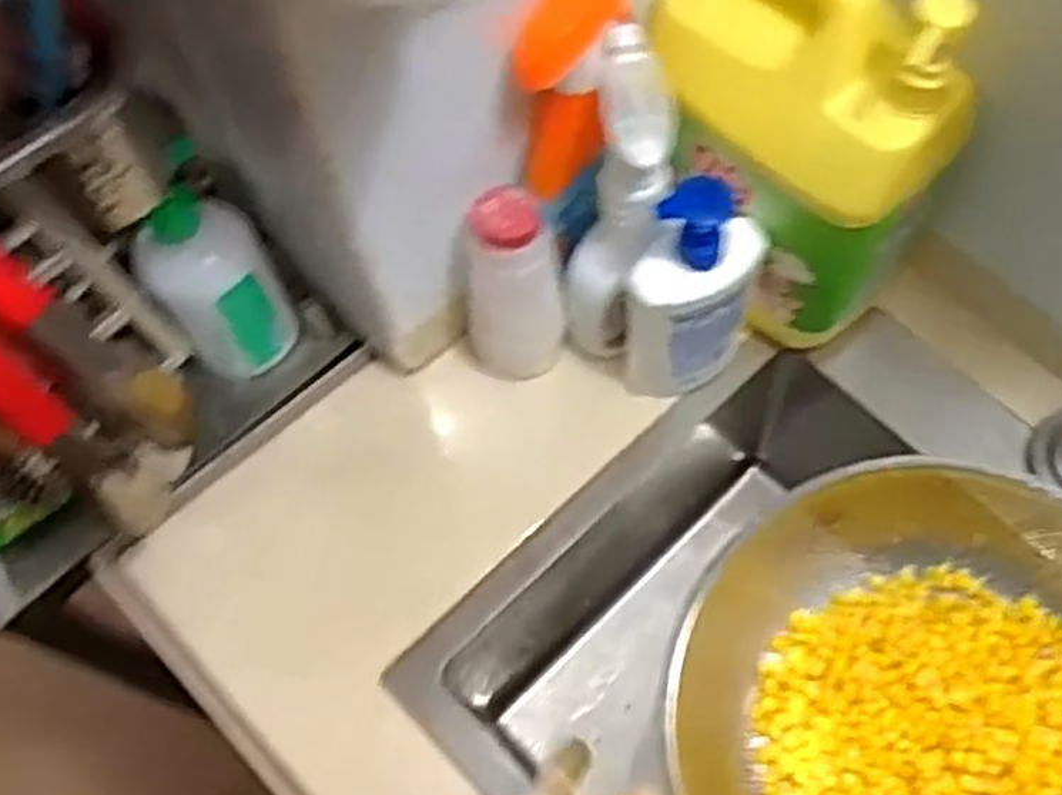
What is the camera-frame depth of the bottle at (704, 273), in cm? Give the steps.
Edge pixels: (722, 179), (656, 398)
Physical size across the line of sight ≈ 15.1 cm
Size in the image = sqrt((722 - 656)^2 + (398 - 179)^2) = 229 px
Focal length ≈ 1010 px
Depth = focal length * physical size / size in the image = 1010 * 15.1 / 229 = 66.6 cm
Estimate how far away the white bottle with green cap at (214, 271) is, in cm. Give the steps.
Edge pixels: (158, 203), (281, 361)
Physical size across the line of sight ≈ 13.4 cm
Size in the image = sqrt((281 - 158)^2 + (361 - 203)^2) = 200 px
Depth = focal length * physical size / size in the image = 1010 * 13.4 / 200 = 67.7 cm
